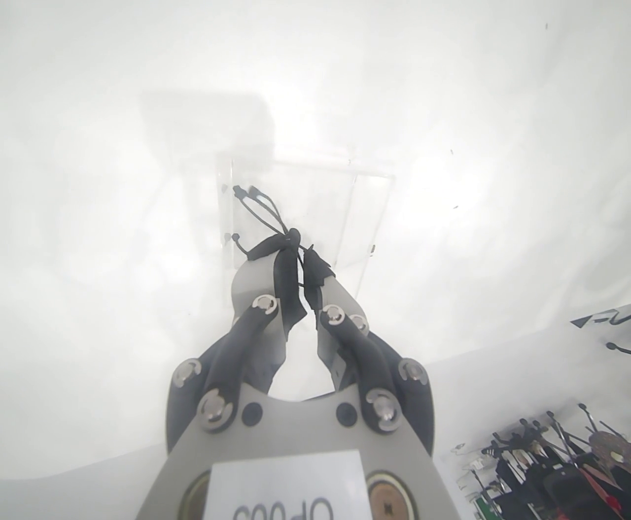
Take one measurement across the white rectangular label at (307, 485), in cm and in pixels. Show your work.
True size ≈ 3.4 cm
Opposite edges: (208, 485), (365, 485)
Apparent size = 365 - 208 = 157 px
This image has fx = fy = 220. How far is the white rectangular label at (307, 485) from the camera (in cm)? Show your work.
Distance from the camera = focal length · true size / apparent size = 220 · 3.4 / 157 = 4.8 cm
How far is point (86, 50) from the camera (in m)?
0.11
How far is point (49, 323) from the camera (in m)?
0.17
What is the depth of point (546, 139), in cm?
17.0
